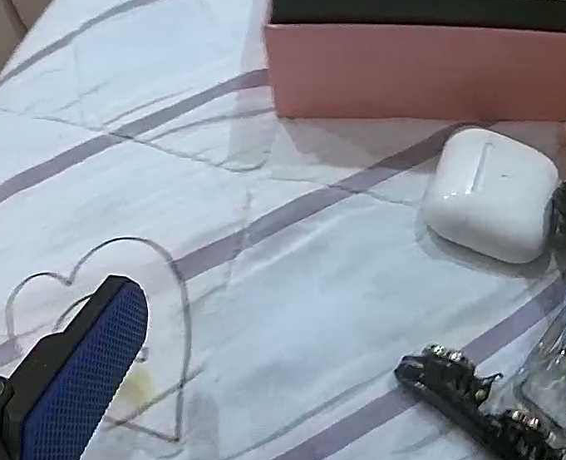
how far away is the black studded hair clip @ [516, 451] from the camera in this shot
Approximately 12.2 centimetres
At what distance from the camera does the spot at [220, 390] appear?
Approximately 14.6 centimetres
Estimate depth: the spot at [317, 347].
Approximately 14.9 centimetres
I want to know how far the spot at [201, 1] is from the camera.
Approximately 21.5 centimetres
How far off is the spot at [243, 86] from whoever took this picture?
Approximately 19.2 centimetres
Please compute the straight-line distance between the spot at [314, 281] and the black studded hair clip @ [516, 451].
Approximately 7.9 centimetres
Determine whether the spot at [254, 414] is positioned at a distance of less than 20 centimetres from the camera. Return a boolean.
True
